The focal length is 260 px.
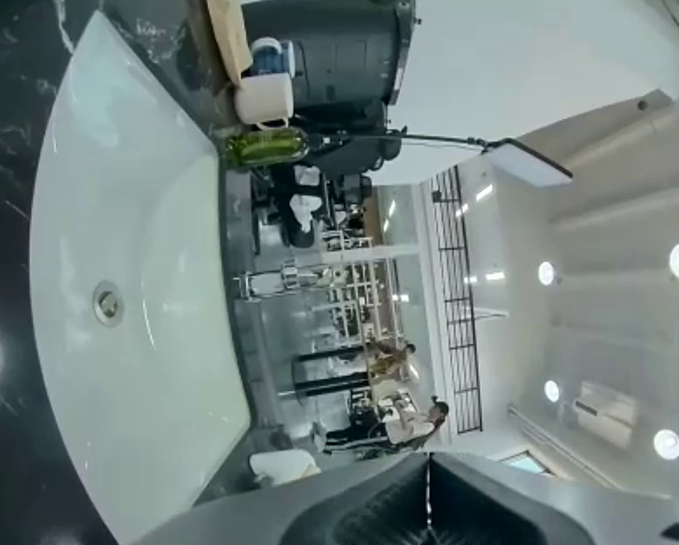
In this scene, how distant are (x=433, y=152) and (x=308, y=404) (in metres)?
3.755

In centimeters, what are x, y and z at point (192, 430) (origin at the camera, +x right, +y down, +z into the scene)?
(-18.1, 17.0, 27.2)

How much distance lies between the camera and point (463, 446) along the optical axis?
5.155m

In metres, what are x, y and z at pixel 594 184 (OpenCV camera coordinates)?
(5.367, -2.322, 4.047)

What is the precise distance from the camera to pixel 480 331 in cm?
592.2

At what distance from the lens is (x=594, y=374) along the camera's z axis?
12.053ft

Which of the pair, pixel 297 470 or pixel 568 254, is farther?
pixel 568 254

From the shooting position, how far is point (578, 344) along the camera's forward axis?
14.055ft

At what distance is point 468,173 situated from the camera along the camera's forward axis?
20.569ft

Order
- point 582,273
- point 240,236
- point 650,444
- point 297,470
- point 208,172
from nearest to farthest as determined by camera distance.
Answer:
point 297,470
point 208,172
point 240,236
point 650,444
point 582,273

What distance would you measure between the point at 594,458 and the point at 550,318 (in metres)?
3.670

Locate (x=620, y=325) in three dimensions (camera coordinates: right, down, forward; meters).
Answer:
(5.569, 0.856, 3.258)

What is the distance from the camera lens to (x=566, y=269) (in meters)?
4.916

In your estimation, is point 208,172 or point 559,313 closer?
point 208,172

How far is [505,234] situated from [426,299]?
8.776 feet

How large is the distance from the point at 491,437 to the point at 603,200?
21.553ft

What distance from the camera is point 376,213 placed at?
7030 millimetres

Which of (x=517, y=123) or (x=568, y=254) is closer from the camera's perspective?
(x=517, y=123)

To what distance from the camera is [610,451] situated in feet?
8.536

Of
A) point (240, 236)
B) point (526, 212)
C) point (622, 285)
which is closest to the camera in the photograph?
point (240, 236)

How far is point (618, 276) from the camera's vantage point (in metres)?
3.410

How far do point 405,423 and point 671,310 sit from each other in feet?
16.697

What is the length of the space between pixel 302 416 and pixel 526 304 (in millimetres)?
5939
